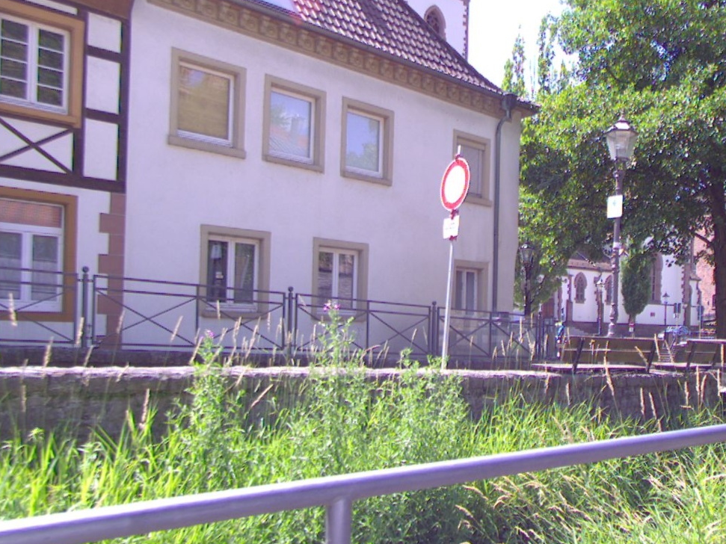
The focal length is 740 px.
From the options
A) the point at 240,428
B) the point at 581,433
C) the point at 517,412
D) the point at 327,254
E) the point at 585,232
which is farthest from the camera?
the point at 585,232

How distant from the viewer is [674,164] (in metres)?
14.7

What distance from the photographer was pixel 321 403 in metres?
5.34

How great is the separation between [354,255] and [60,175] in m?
5.81

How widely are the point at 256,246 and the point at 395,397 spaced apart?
877 cm

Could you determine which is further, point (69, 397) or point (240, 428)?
point (240, 428)

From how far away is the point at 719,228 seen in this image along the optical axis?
19517 mm

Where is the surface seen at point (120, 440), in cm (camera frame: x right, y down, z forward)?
(-166, 113, 529)

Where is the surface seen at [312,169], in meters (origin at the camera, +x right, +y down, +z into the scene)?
(-0.95, -1.92, 14.97)

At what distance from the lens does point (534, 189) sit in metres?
19.0

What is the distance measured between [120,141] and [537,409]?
8.65 meters

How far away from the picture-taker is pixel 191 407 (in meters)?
5.67

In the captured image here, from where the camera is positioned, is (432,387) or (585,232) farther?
(585,232)

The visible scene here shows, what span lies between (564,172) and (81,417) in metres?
14.5

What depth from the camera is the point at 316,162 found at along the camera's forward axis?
15.1 m

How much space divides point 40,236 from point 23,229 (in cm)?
30

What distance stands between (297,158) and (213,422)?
33.7ft

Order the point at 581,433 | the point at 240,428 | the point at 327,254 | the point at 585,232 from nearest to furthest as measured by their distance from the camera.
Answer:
the point at 240,428, the point at 581,433, the point at 327,254, the point at 585,232

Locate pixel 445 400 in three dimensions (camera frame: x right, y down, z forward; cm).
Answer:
(71, 105, 619)

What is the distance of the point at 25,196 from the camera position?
11.9 meters

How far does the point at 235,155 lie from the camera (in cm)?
1395

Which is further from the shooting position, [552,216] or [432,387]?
[552,216]

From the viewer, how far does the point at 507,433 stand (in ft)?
22.7
